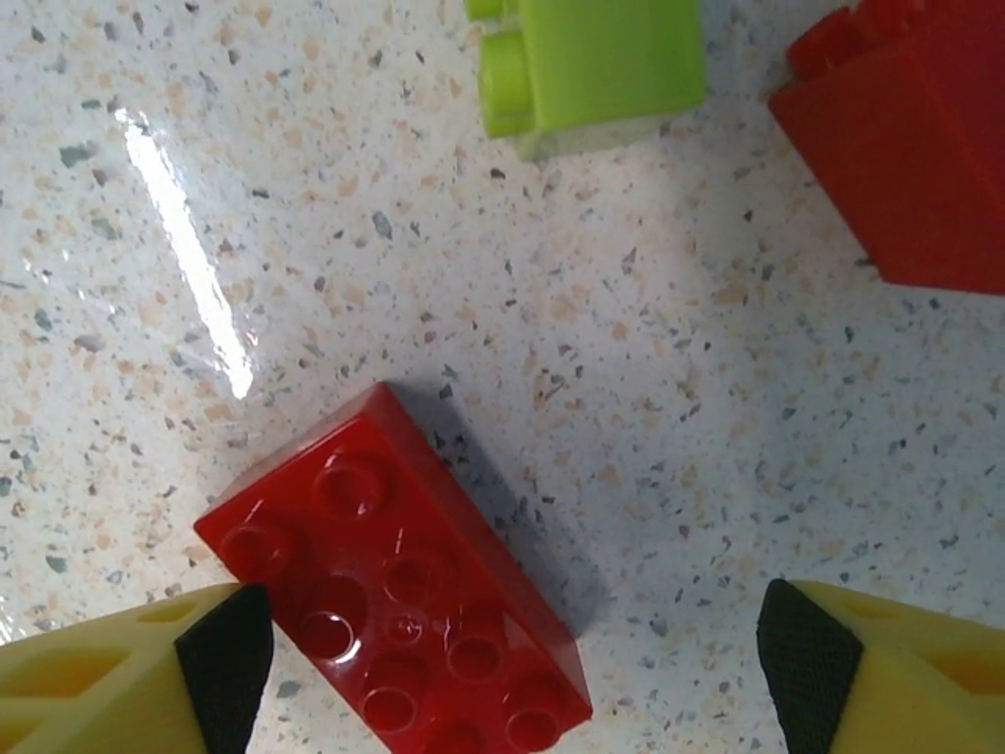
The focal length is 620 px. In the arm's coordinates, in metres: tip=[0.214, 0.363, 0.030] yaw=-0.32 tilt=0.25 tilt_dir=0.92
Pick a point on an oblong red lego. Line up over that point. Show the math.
Oblong red lego: pixel (402, 589)
Spot straight below the gripper: (512, 603)
Error right in the image: about -0.016 m
Error up in the image: about 0.004 m
Image right, in the arm's axes = (cos(yaw), sin(yaw)) = (cos(-0.32), sin(-0.32)) = (0.949, -0.315)
Image up, in the arm's axes = (-sin(yaw), cos(yaw)) = (0.315, 0.949)
Move = error right * image right + error up * image up = -0.016 * (0.949, -0.315) + 0.004 * (0.315, 0.949) = (-0.014, 0.009) m
New position = tip + move = (0.214, 0.363) + (-0.014, 0.009) = (0.200, 0.372) m
Distance to move = sqrt((-0.014)^2 + 0.009^2) = 0.017 m
Lined up before moving (within 0.02 m)? 0.017 < 0.02, so yes
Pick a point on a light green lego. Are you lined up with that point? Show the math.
Light green lego: pixel (591, 63)
Spot straight below the gripper: (512, 603)
Error right in the image: about 0.008 m
Error up in the image: about 0.073 m
Image right, in the arm's axes = (cos(yaw), sin(yaw)) = (cos(-0.32), sin(-0.32)) = (0.949, -0.315)
Image up, in the arm's axes = (-sin(yaw), cos(yaw)) = (0.315, 0.949)
Move = error right * image right + error up * image up = 0.008 * (0.949, -0.315) + 0.073 * (0.315, 0.949) = (0.031, 0.067) m
New position = tip + move = (0.214, 0.363) + (0.031, 0.067) = (0.245, 0.430) m
Distance to move = sqrt(0.031^2 + 0.067^2) = 0.074 m
Lined up (within 0.02 m)? 0.074 >= 0.02, so no
